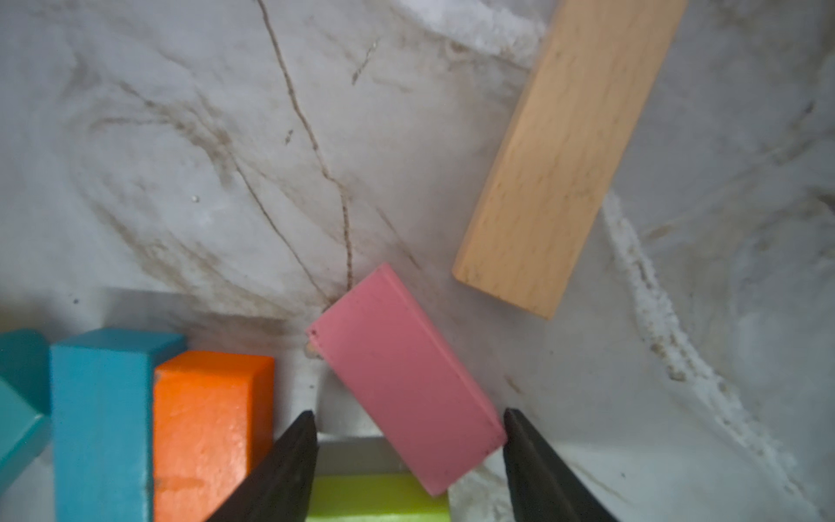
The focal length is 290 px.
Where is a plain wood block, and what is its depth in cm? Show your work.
Pixel: (564, 158)
Endpoints: (513, 115), (620, 161)
Span in the image = sqrt((620 - 513)**2 + (161 - 115)**2) = 116 px
Real span ~ 3.0 cm
Distance from the camera = focal length * real span / span in the image = 290 * 3.0 / 116 = 7.5 cm
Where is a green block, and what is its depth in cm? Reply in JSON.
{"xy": [374, 498], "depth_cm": 9.1}
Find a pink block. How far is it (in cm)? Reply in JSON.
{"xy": [407, 388], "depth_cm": 8.2}
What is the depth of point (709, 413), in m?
0.10
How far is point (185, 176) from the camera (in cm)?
9.3
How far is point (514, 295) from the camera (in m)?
0.08
